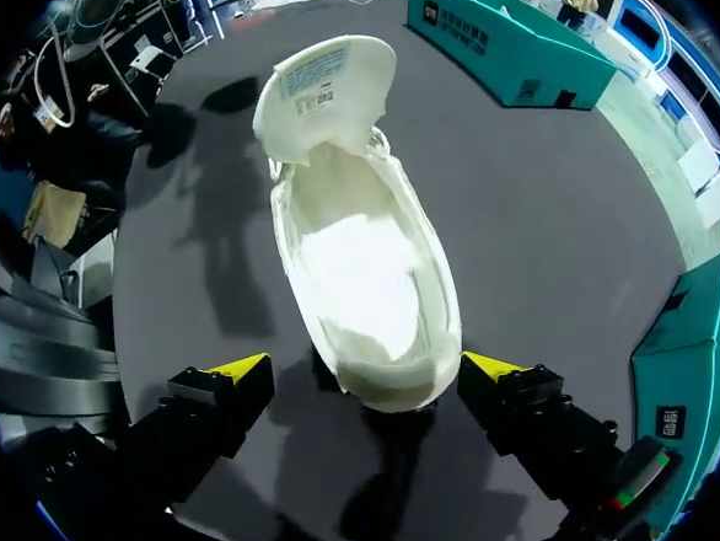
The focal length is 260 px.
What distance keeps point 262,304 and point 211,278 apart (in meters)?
0.066

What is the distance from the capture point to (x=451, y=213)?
9.50 inches

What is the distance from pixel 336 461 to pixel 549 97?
56.9cm

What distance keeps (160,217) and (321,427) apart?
311 millimetres

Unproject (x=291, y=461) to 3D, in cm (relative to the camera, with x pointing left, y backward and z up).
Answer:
(6.1, -18.0, -17.0)

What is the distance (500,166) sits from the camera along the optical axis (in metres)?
0.257

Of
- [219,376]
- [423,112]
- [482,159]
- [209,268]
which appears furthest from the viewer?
[423,112]

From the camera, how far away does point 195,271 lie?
0.237m

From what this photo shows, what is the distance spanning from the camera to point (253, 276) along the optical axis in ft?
0.761

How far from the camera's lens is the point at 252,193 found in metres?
0.260

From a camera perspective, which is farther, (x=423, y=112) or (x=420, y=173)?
(x=423, y=112)

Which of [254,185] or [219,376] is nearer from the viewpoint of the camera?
[219,376]

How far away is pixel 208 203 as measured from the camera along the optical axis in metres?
0.261

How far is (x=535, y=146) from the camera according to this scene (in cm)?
26.7

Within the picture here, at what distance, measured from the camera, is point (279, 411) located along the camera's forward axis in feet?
0.641

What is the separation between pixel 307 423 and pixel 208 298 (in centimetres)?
15.1

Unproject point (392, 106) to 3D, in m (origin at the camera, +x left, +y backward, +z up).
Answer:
(-0.042, -0.293, 0.215)

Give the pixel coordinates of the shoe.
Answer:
(363, 271)
